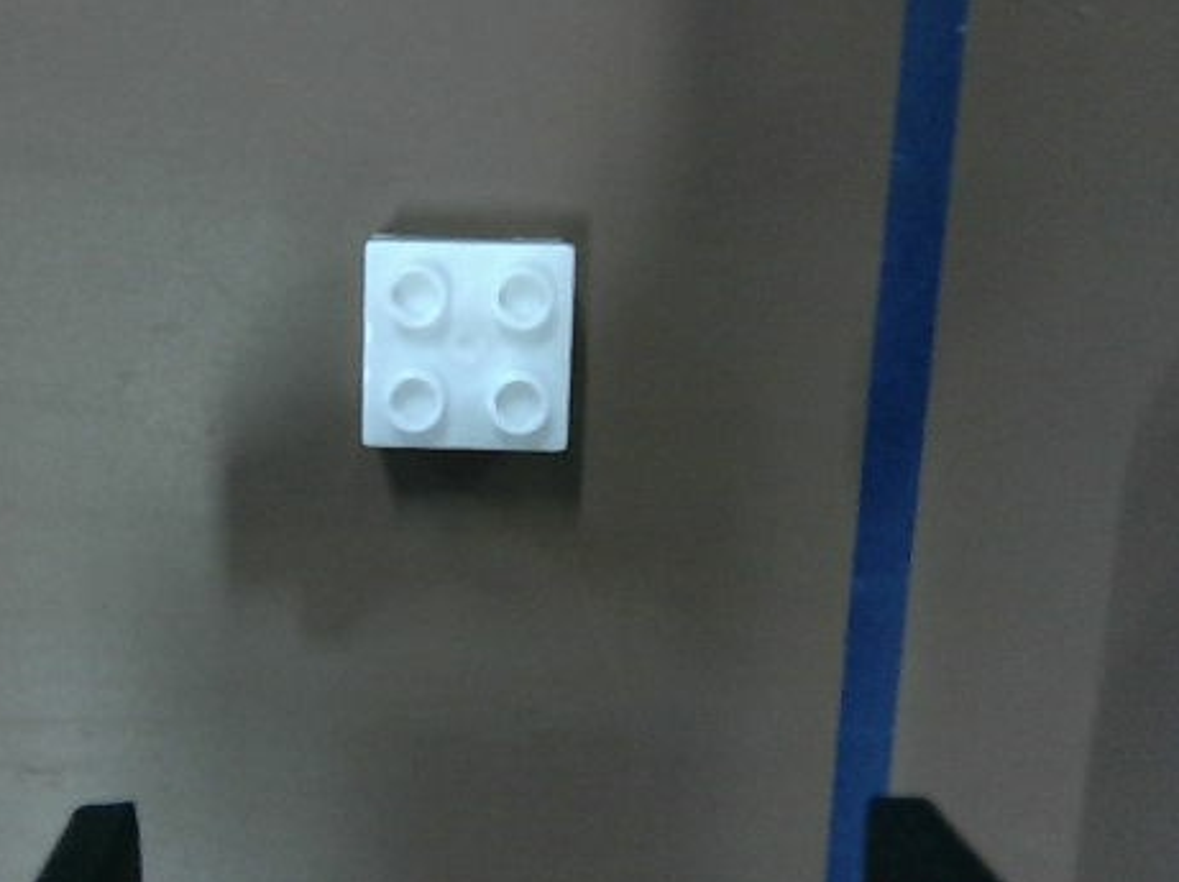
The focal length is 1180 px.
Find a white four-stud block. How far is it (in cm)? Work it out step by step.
Pixel: (469, 318)
Opposite edges: (465, 449), (470, 240)
Apparent span = √((470 − 465)² + (449 − 240)²) = 209 px
True span ≈ 3.1 cm
Depth = focal length × true span ÷ apparent span = 1180 × 3.1 ÷ 209 = 17.5 cm
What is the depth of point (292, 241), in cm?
18.8
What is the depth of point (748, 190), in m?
0.184
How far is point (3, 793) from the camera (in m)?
0.205
